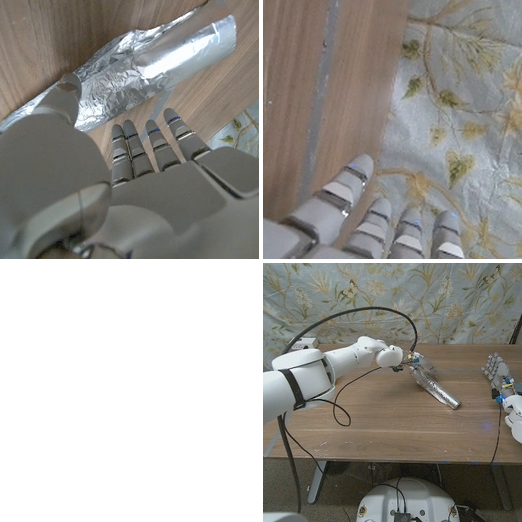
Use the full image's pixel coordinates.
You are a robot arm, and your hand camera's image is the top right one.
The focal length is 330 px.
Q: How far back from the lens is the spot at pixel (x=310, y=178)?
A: Approx. 0.251 metres
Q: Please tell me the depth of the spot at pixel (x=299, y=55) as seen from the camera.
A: Approx. 0.206 metres
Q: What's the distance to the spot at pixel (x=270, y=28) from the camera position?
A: Approx. 0.173 metres
